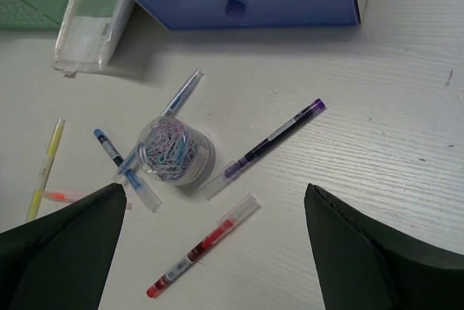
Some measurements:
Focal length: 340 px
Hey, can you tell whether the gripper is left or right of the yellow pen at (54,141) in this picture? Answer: right
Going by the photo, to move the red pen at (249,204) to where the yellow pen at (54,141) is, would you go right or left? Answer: left
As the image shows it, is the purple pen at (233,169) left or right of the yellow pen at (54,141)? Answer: right
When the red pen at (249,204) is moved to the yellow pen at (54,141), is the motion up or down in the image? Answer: up
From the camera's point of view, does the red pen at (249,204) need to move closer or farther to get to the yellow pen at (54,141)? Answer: farther
